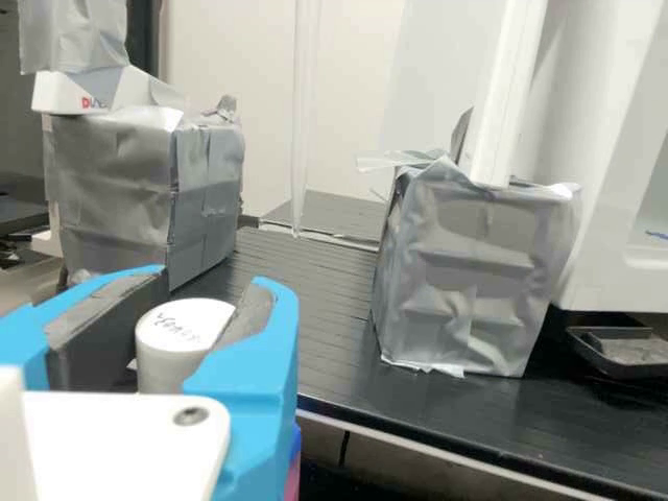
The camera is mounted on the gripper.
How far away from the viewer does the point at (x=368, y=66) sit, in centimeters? 107.1 cm
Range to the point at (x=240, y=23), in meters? 1.116 m
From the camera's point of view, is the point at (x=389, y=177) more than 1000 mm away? no
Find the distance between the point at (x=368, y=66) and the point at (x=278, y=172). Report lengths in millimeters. 348 mm
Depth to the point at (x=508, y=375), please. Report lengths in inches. 10.7 in
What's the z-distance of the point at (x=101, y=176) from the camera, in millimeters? 299 mm
